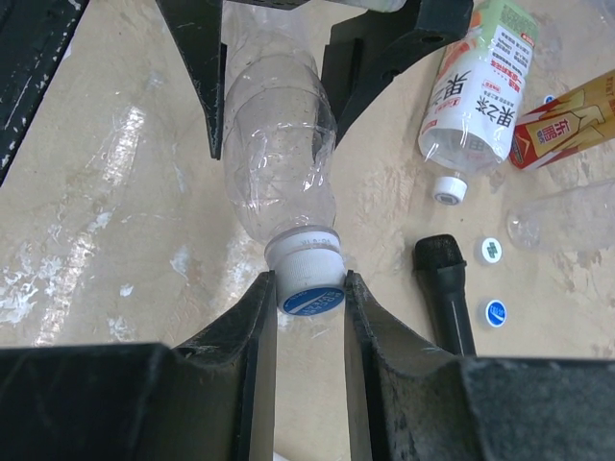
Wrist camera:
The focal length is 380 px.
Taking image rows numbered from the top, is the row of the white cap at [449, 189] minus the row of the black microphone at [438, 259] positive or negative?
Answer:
Negative.
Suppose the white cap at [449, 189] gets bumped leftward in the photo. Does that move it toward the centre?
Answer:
Yes.
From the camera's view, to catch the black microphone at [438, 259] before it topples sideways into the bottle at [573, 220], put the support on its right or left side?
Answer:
Right.
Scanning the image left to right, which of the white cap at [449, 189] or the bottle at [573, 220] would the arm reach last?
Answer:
The bottle.
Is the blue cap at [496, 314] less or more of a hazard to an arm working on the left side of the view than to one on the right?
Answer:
Less.
